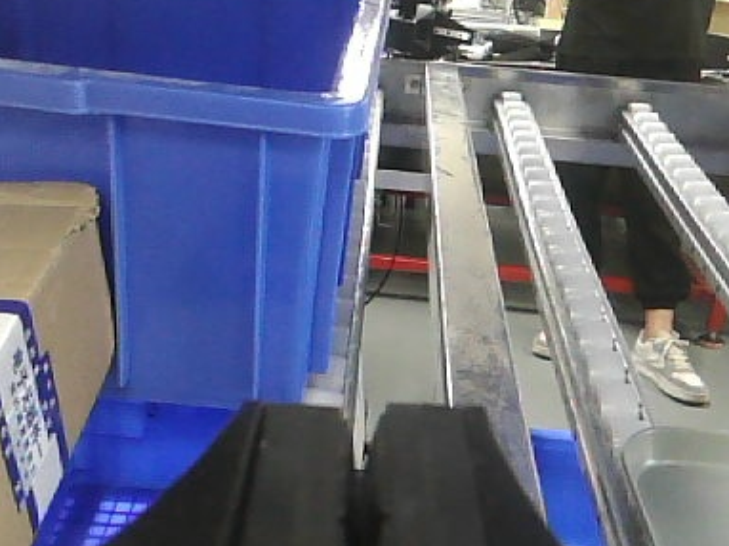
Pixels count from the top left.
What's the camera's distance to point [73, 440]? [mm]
416 mm
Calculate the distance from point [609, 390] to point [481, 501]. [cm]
46.1 cm
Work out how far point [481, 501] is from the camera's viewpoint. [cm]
9.6 cm
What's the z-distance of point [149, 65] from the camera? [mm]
776 mm
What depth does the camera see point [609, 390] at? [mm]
537 mm
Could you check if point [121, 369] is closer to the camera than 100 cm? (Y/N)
Y
